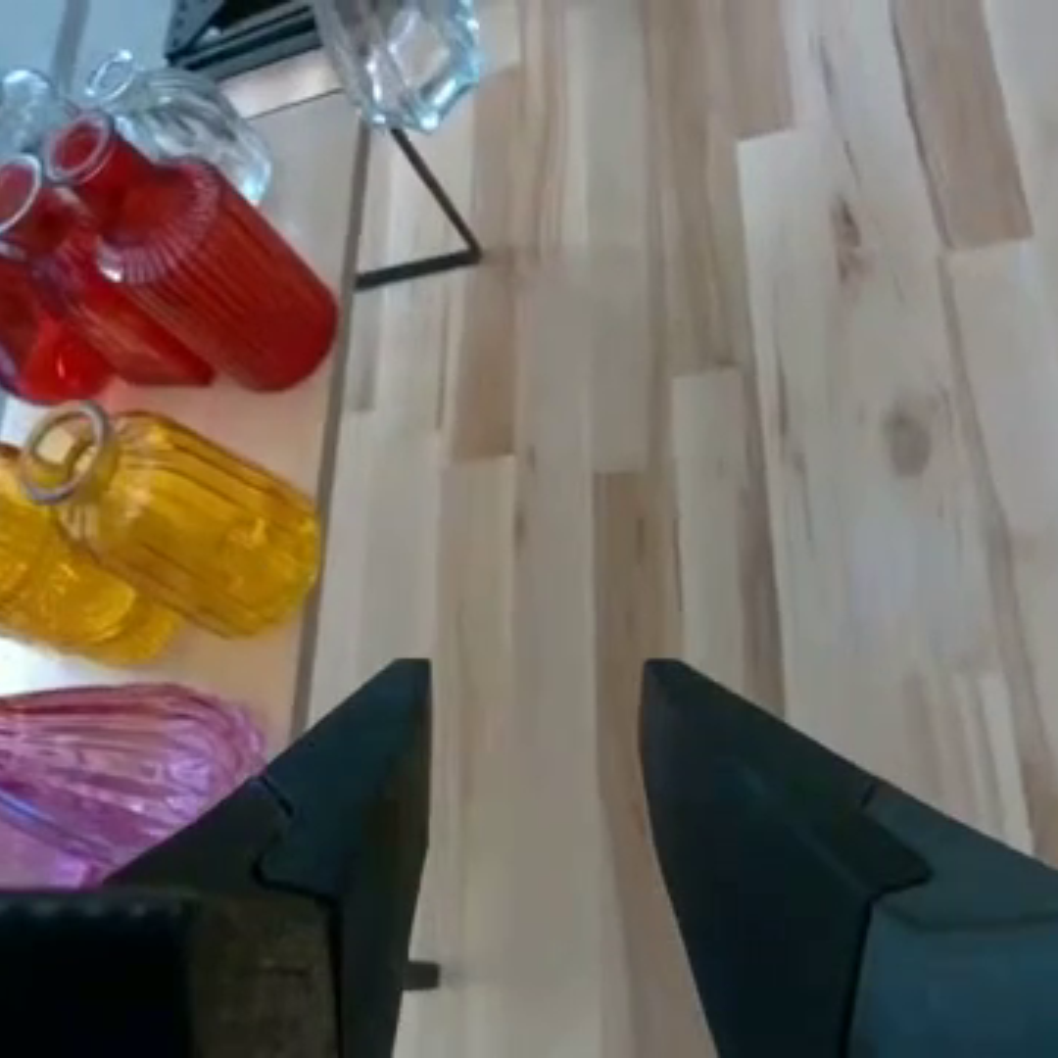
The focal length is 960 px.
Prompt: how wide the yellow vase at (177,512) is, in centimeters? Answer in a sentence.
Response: The span of the yellow vase at (177,512) from edge to edge is 5.4 centimeters.

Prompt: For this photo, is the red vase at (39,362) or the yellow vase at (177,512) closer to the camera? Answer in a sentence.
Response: Looking at the red vase at (39,362) and the yellow vase at (177,512), what sits nearer the lens is the yellow vase.

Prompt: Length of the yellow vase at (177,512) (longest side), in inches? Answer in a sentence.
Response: Measured along its longest side, the yellow vase at (177,512) is about 4.4 inches.

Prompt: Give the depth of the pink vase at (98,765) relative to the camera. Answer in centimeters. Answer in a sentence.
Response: The pink vase at (98,765) appears at a camera distance of 29.8 centimeters.

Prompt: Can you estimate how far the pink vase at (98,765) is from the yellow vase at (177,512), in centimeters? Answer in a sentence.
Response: A straight line from the yellow vase at (177,512) to the pink vase at (98,765) would be 8.4 centimeters long.

